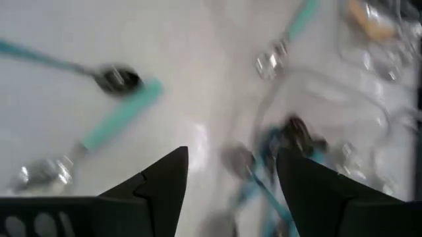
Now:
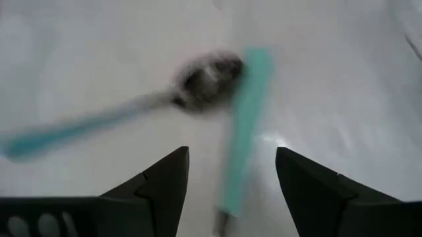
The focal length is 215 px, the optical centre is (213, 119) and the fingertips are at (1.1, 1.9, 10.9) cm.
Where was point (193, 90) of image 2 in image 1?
[109, 79]
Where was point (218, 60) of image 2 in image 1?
[128, 72]
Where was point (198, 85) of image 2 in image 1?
[112, 78]
